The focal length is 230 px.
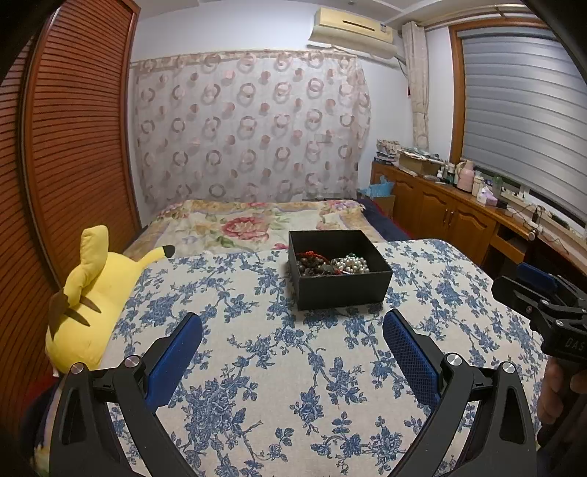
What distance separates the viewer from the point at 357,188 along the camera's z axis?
88.99 inches

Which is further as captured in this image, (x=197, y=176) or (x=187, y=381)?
(x=197, y=176)

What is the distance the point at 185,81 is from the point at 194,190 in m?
1.095

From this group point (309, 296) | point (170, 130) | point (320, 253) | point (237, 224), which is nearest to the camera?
point (309, 296)

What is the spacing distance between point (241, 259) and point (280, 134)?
6.119 ft

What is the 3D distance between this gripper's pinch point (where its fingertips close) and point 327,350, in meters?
0.143

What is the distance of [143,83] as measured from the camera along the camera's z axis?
4.313 feet

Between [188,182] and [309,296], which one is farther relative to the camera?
[188,182]

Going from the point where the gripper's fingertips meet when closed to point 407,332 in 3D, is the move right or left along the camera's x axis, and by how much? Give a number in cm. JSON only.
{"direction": "right", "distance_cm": 5.1}

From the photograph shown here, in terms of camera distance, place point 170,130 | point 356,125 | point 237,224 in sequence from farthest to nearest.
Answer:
point 356,125
point 170,130
point 237,224

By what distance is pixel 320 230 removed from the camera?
1.243ft

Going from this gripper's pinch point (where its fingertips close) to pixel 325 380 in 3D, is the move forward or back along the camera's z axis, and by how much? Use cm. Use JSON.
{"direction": "forward", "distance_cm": 7.5}

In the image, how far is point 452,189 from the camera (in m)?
1.334

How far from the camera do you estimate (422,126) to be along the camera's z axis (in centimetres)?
170.6

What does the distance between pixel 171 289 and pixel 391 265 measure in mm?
387

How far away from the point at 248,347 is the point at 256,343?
0.011 m

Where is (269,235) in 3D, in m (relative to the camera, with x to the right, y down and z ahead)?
(-0.116, -0.072, 1.116)

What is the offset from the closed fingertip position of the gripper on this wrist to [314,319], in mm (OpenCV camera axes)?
(28, 55, 153)

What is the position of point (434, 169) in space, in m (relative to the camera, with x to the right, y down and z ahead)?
(1.193, -0.679, 1.554)

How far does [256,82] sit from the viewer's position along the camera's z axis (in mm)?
1611

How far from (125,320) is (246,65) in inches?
85.67

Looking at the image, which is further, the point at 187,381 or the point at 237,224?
the point at 237,224

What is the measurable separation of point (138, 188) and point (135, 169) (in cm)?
19.4

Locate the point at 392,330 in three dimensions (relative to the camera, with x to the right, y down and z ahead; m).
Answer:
(0.049, 0.040, 0.100)

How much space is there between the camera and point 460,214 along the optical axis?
1204 millimetres

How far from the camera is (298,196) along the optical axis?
2244 mm

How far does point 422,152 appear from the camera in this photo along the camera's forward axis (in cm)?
163.2
